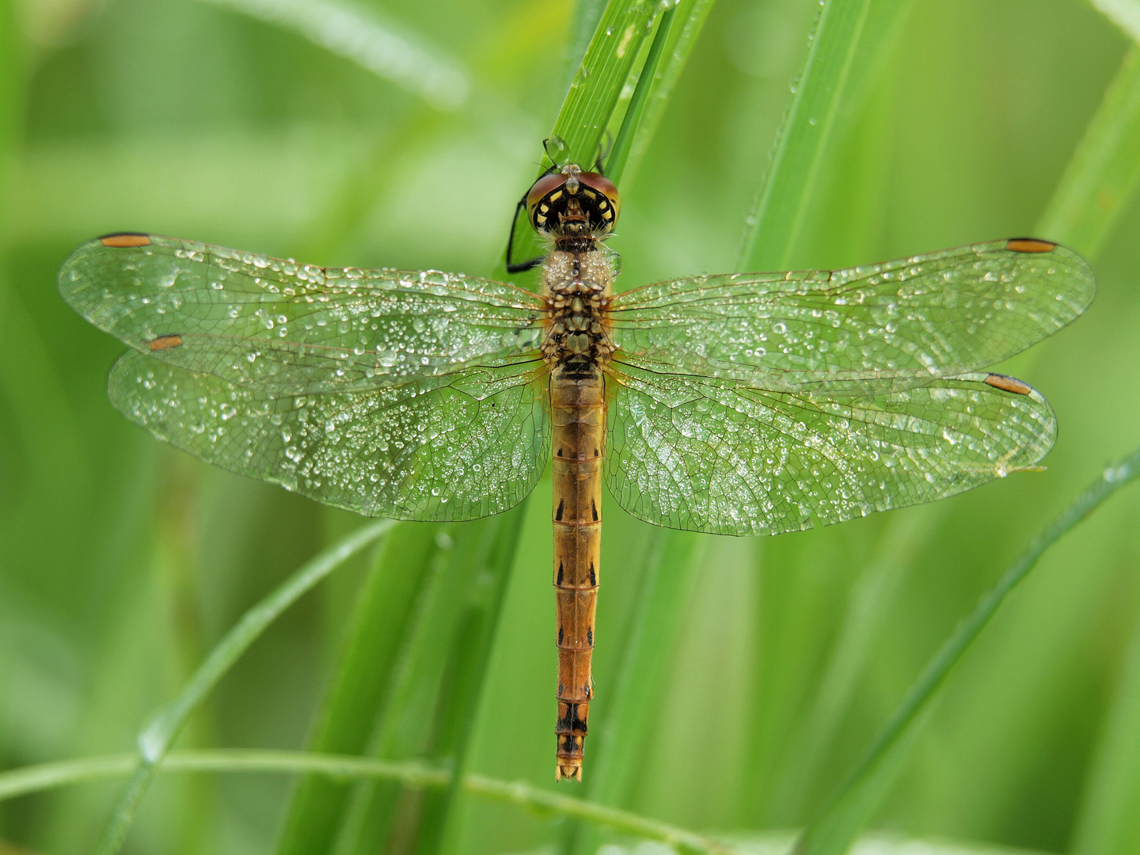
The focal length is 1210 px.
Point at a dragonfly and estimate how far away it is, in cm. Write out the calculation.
Location: (586, 386)
Edge pixels: (115, 370), (1049, 411)
Apparent size = sqrt((1049 - 115)**2 + (411 - 370)**2) = 935 px
Actual size ~ 5.4 cm
Depth = focal length * actual size / apparent size = 1210 * 5.4 / 935 = 7.0 cm
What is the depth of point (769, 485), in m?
0.071
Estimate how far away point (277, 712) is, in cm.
10.9
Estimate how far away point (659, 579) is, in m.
0.066
